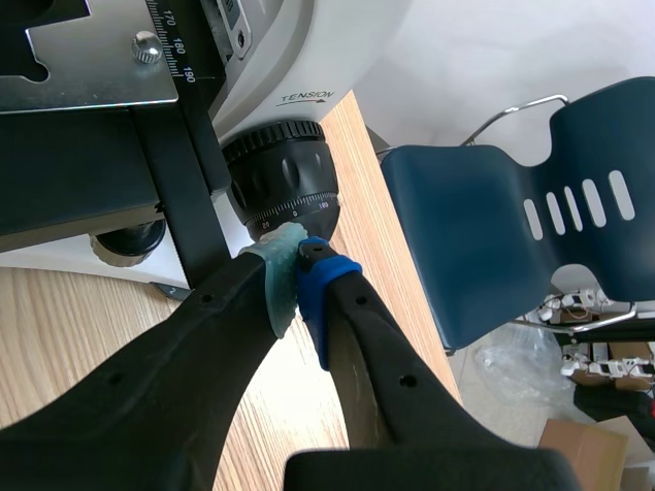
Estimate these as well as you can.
### So how far is the dark blue chair at <503, 204> from point <310, 228>?
about 93.7 cm

### Which is farther away in this picture, the dark blue chair at <503, 204> or point <461, 380>?
point <461, 380>

### How far does point <461, 380> sit from point <527, 269>?
about 57.9 cm

### Let me know the depth of point <590, 28>.
about 80.9 cm

### Looking at this photo, what's the depth of point <362, 189>?
about 38.9 cm

### Which lies at a shorter distance from the camera: point <350, 113> or point <310, 228>?
point <310, 228>

### What's the 3D distance point <227, 277> to point <350, 113>?
about 33.7 cm

